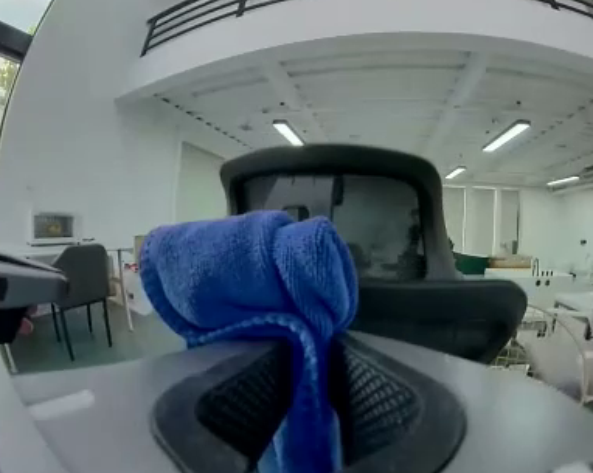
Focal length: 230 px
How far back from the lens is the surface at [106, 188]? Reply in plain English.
It's roughly 7.9 ft from the lens.
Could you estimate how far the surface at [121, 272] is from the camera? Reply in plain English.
Roughly 5.9 ft.
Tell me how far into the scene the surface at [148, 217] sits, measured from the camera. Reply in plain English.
Roughly 10.0 ft.
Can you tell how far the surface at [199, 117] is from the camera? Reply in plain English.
The camera is 11.4 ft from the surface at [199, 117].
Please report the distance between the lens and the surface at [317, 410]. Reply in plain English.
I'd say 0.3 ft.
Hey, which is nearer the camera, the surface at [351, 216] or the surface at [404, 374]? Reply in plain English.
Going with the surface at [404, 374].
